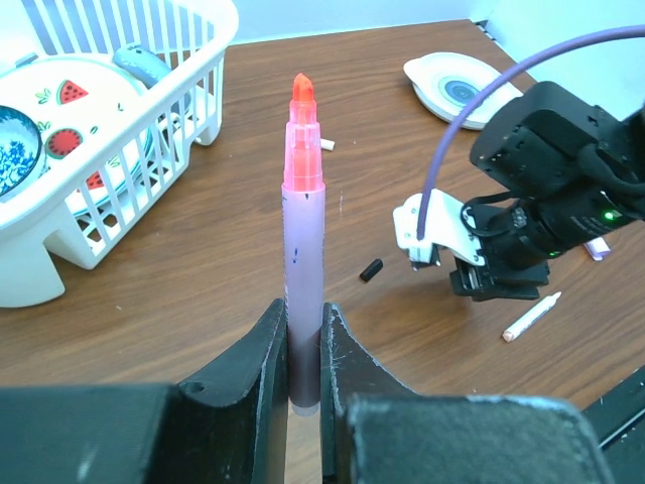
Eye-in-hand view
Prompt: Does pixel <195, 69> fall at a range of less than 83cm from the camera?
Response: yes

Prompt: Relative to the camera, is the pen near <302, 231> nearer than the table near <181, 288>?
Response: yes

Prompt: How far from the camera would you say pixel <565, 398> is?
Response: Maybe 42cm.

Prompt: So how far is the table near <181, 288> from the pen near <302, 231>?
Response: The distance is about 35cm.

Prompt: What is the depth value of pixel <41, 237>?
Response: 30cm, roughly.

Prompt: Pixel <619, 101> is how far from the camera?
Response: I'd estimate 71cm.

Prompt: Given pixel <555, 278> and pixel <466, 246>, return the one closer to the camera.
Response: The closer one is pixel <466, 246>.

